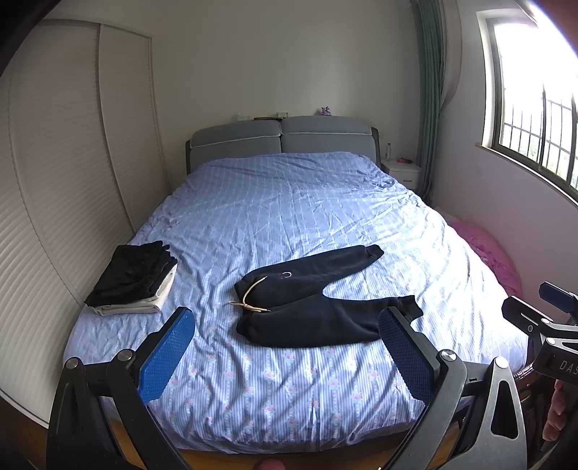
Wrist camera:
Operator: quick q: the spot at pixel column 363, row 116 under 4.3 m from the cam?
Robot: Yes
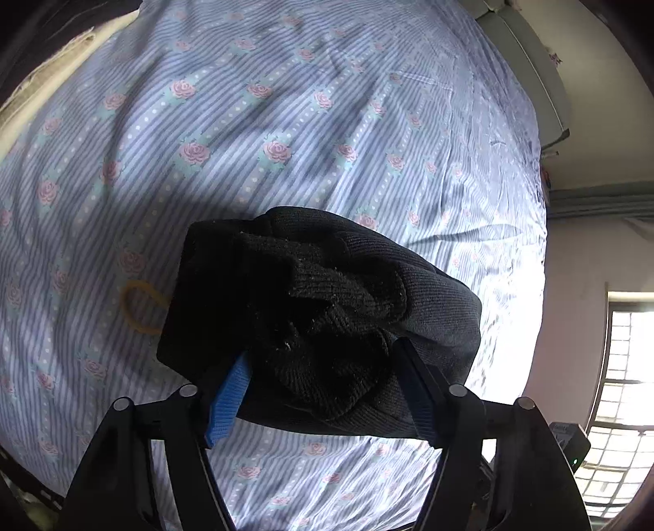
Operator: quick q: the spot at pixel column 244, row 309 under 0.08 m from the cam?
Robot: No
